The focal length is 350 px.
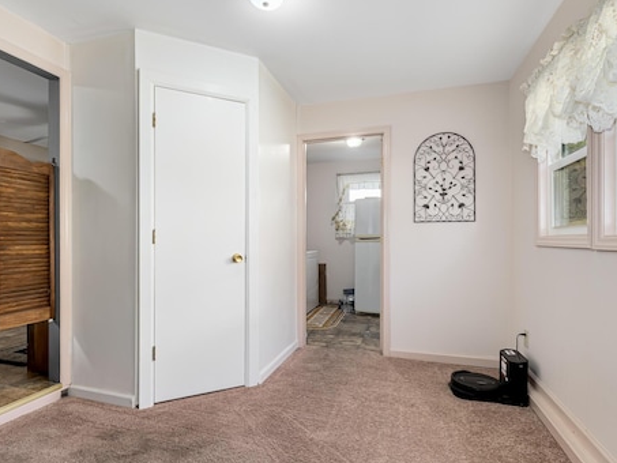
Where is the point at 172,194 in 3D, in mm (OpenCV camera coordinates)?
(-903, -243, 2247)

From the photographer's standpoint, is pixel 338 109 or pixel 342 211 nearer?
pixel 338 109

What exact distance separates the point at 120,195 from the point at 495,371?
10.2ft

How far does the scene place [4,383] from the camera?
2267 millimetres

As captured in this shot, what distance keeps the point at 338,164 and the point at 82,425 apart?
15.7ft

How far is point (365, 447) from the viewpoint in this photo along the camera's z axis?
1.77 metres

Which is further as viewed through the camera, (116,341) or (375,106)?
(375,106)

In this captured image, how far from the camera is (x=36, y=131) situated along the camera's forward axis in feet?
13.7

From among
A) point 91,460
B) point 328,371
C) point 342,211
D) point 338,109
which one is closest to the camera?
point 91,460

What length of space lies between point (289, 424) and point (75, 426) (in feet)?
3.96

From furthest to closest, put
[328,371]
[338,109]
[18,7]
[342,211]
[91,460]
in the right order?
[342,211] > [338,109] > [328,371] > [18,7] > [91,460]

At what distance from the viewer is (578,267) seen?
183cm

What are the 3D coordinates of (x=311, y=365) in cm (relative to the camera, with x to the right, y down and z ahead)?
(1, 114, 293)

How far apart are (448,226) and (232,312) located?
77.5 inches

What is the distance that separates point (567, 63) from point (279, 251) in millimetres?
2161

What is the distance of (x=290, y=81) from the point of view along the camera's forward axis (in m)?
2.95

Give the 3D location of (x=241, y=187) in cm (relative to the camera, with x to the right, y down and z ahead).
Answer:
(-49, -32, 250)

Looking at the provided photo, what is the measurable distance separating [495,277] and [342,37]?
223cm

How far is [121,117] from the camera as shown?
86.6 inches

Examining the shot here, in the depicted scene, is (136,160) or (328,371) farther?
(328,371)

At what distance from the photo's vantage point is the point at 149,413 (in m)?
2.05

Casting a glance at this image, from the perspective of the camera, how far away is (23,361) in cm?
271

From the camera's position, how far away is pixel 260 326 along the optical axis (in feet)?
8.48
